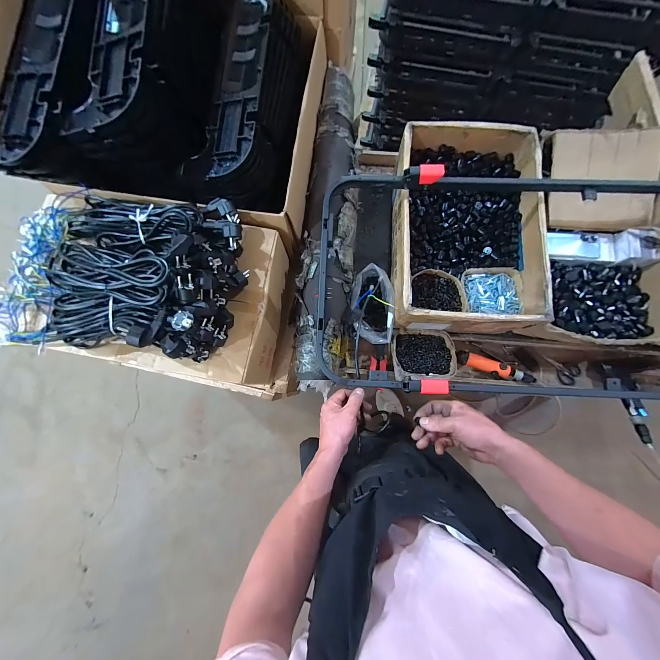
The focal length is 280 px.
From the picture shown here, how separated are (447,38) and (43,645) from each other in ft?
10.61

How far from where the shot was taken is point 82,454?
55.89 inches

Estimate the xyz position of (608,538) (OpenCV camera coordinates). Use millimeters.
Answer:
(350, 263, 353)

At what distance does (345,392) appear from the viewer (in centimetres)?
60.1

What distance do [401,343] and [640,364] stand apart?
0.78m

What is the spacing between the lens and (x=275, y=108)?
60.7 centimetres

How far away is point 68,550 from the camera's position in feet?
4.40

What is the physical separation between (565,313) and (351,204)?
2.146 ft

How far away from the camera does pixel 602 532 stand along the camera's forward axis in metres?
0.36

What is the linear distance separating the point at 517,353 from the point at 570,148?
0.59 metres

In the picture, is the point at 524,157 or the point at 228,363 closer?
the point at 228,363

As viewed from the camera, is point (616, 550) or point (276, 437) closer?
point (616, 550)

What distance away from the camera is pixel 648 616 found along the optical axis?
0.646ft

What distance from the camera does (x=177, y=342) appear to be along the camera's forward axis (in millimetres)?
467

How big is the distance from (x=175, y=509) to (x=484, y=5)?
97.64 inches

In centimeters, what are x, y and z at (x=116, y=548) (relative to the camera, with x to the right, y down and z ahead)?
(-105.3, 107.3, 137.7)

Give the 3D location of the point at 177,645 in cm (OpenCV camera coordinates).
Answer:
(-70.3, 145.9, 129.3)

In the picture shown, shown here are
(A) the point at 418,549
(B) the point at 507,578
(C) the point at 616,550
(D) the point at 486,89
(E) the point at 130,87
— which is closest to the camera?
(B) the point at 507,578

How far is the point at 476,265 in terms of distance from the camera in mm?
798

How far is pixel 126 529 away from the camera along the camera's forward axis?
1.39 m

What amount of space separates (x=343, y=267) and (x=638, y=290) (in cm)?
84.3

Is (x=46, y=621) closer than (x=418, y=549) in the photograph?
No

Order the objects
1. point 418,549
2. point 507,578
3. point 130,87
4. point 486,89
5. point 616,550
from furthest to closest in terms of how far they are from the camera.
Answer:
point 486,89 → point 130,87 → point 616,550 → point 418,549 → point 507,578
